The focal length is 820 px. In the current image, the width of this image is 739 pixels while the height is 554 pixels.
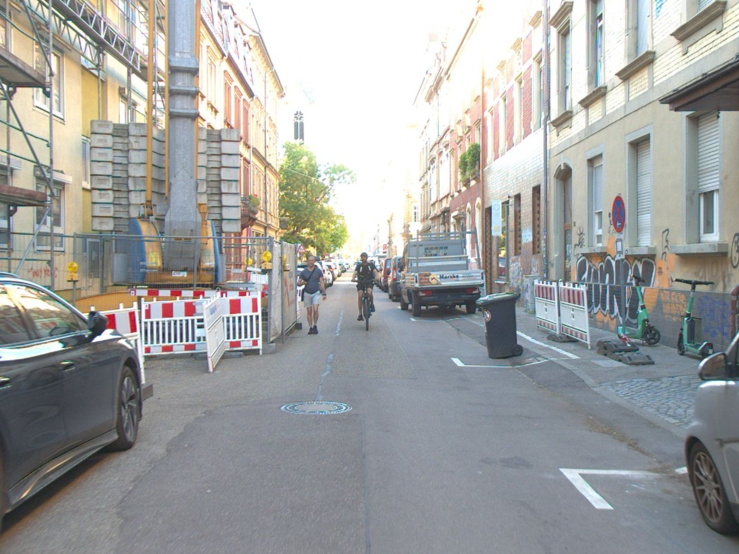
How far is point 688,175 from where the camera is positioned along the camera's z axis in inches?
532

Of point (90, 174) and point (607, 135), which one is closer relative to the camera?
point (607, 135)

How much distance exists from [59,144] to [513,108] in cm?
1630

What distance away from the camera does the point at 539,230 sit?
25457 millimetres

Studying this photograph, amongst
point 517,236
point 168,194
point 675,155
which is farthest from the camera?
point 517,236

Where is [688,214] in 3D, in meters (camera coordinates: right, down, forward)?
(5.38, -1.01, 13.52)

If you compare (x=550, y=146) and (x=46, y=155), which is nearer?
(x=46, y=155)

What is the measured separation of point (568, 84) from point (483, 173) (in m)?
13.2

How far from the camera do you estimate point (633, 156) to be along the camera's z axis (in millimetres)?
16408

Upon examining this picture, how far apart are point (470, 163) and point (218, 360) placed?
82.1ft

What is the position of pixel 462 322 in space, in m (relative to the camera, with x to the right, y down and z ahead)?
(2.48, 1.15, 21.67)

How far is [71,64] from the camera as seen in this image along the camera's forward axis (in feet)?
61.4

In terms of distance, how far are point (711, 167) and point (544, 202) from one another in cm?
1044

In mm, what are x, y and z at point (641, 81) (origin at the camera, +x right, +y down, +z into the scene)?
(5329, -3657, 15708)

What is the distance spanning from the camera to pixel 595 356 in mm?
13042

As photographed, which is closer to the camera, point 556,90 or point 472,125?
point 556,90

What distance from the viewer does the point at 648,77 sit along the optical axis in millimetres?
15369

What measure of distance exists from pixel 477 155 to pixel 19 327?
1271 inches

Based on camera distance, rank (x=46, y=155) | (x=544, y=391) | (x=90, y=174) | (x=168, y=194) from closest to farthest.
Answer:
(x=544, y=391) < (x=46, y=155) < (x=168, y=194) < (x=90, y=174)

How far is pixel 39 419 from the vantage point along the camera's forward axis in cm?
538

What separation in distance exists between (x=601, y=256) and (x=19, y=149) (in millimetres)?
12291

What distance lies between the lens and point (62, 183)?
1809cm

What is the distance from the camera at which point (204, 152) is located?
1854 cm
